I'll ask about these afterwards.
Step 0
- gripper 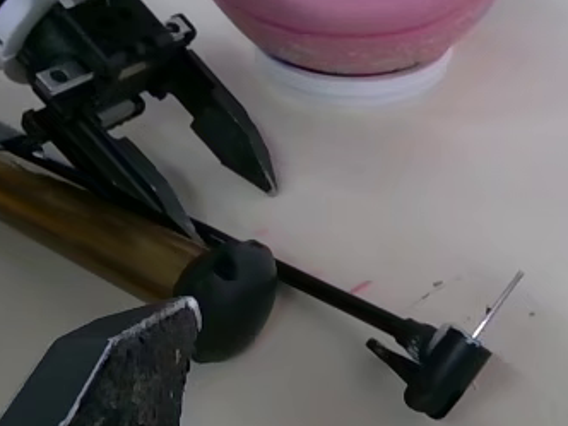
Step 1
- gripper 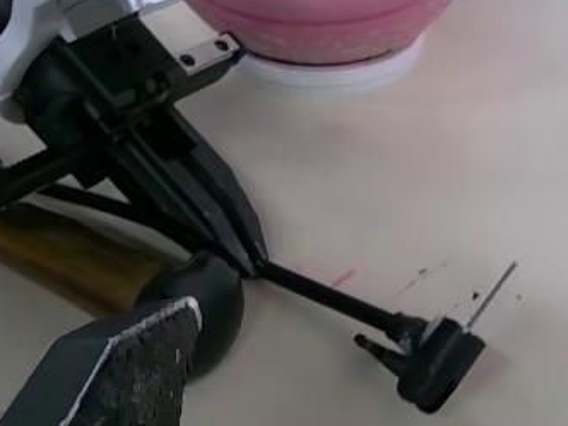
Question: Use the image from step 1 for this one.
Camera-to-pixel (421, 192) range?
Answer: Approximately 11.3 in.

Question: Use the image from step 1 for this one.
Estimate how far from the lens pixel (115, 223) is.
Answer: The depth is 11.3 in.

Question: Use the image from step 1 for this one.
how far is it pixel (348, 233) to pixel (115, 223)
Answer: I get 3.8 in.

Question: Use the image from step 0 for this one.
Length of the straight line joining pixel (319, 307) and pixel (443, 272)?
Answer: Best guess: 2.0 in.

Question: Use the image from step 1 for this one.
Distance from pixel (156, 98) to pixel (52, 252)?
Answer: ~2.6 in

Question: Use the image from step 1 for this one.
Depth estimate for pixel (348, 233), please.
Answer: Close to 10.7 in.

